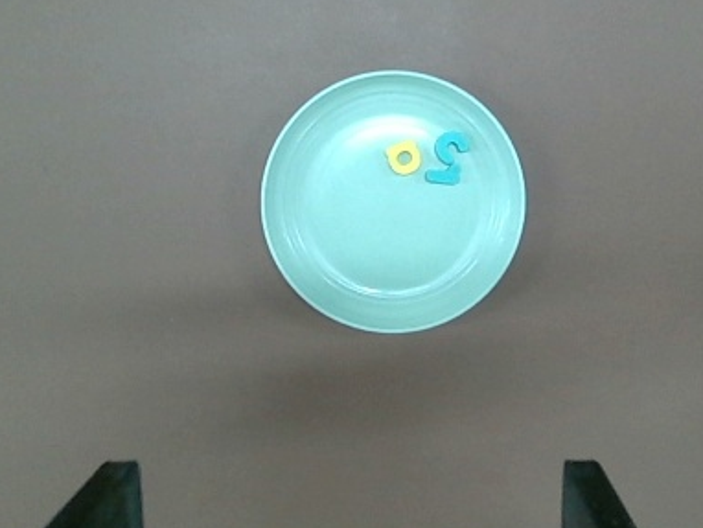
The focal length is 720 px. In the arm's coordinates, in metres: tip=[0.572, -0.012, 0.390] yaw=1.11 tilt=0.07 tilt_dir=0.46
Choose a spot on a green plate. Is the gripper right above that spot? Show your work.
Green plate: pixel (391, 221)
Spot straight below the gripper: (359, 222)
Offset right in the picture ≈ 0.024 m
Offset up in the picture ≈ 0.001 m
Picture right, in the arm's axes = (cos(yaw), sin(yaw)) = (cos(1.11), sin(1.11)) = (0.445, 0.896)
Picture up, in the arm's axes = (-sin(yaw), cos(yaw)) = (-0.896, 0.445)
Move = offset right × picture right + offset up × picture up = 0.024 × (0.445, 0.896) + 0.001 × (-0.896, 0.445) = (0.010, 0.022) m
Goal = tip + move = (0.572, -0.012) + (0.010, 0.022) = (0.582, 0.010) m
Distance to move = √(0.010² + 0.022²) = 0.024 m
Lined up (within 0.02 m)? 0.024 ≥ 0.02, so no
